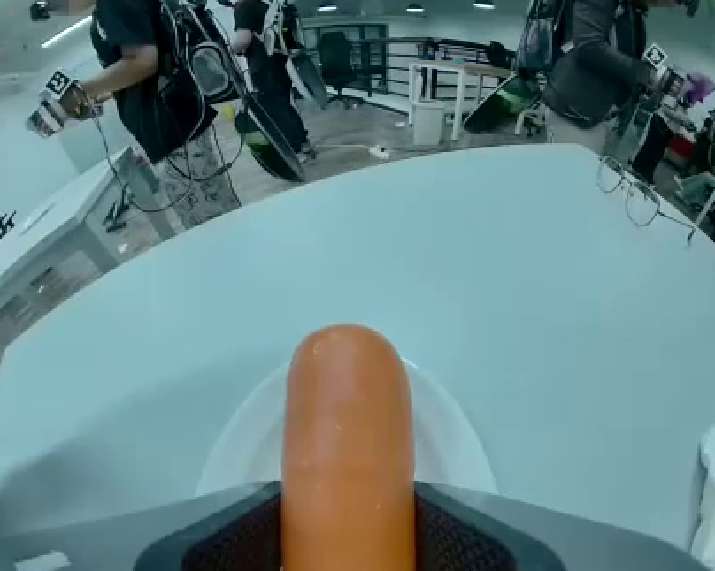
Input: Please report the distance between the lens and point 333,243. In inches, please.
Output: Seen from the camera, point 333,243 lies at a depth of 8.9 in.
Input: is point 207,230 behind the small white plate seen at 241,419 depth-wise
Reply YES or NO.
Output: YES.
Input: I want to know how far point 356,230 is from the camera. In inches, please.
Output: From where the picture was taken, point 356,230 is about 9.3 in away.
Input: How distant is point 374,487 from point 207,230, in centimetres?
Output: The 3D distance between point 207,230 and point 374,487 comes to 26.7 cm.
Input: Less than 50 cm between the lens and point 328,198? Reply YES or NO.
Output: YES.
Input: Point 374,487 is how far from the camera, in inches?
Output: Measured from the camera, point 374,487 is 2.6 in away.
